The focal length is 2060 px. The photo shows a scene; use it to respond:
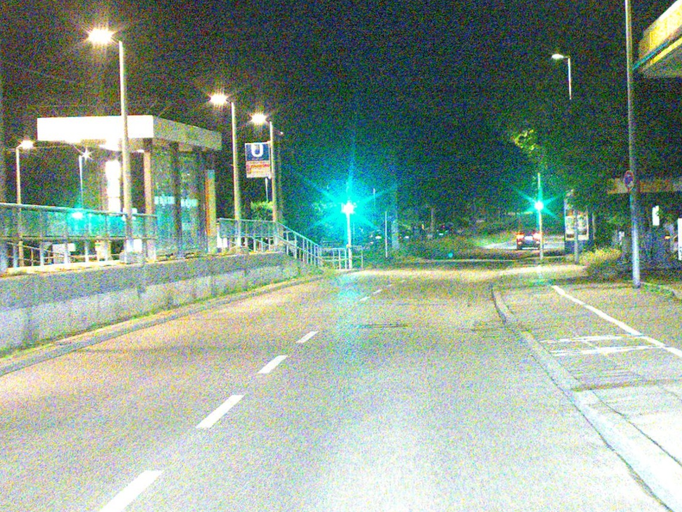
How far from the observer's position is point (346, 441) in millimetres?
14976

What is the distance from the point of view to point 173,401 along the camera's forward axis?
63.0 ft

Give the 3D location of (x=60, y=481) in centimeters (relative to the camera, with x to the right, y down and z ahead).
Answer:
(-174, 139, 1286)

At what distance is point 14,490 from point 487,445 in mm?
3616

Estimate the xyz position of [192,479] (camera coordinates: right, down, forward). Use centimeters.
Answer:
(-92, 137, 1276)

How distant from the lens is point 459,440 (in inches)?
583

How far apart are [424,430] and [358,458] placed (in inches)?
74.8

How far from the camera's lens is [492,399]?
18.6 meters

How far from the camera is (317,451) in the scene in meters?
14.3

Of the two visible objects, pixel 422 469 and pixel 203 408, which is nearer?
pixel 422 469

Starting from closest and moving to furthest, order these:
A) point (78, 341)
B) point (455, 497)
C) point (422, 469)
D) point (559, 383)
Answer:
point (455, 497)
point (422, 469)
point (559, 383)
point (78, 341)

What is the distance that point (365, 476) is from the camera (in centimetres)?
1266

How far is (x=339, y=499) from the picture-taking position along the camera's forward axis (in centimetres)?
1157

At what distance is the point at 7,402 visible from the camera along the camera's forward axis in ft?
64.9

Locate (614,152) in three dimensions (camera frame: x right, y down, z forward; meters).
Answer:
(8.19, -3.09, 61.37)

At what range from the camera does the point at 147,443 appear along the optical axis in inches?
595

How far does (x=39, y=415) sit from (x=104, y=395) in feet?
7.09

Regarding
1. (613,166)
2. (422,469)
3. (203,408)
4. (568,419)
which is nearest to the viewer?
(422,469)

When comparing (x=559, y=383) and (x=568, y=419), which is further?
(x=559, y=383)

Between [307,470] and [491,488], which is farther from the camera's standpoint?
[307,470]

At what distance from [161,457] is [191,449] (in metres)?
0.41

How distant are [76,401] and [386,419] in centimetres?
403

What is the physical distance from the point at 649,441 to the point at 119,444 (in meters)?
4.06
